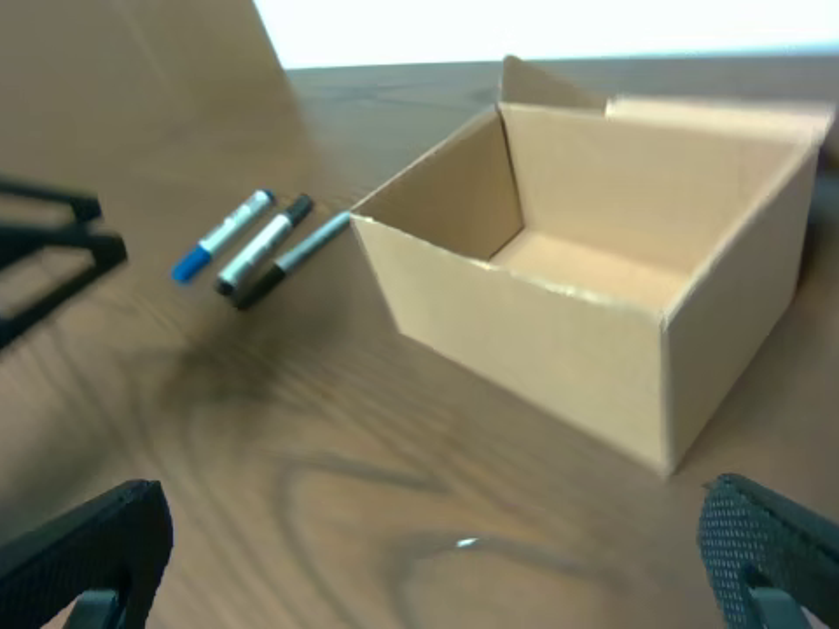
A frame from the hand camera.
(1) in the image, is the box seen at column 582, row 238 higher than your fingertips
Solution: Yes.
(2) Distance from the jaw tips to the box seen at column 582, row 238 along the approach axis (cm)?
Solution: Approximately 30.2 centimetres.
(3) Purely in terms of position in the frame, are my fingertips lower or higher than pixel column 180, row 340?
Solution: In the frame, the fingertips appear lower than pixel column 180, row 340.
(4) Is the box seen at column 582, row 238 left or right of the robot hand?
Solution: Hmm, right.
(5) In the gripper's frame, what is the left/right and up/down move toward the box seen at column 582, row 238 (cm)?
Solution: Move 10.3 centimetres to the right and 4.4 centimetres down.
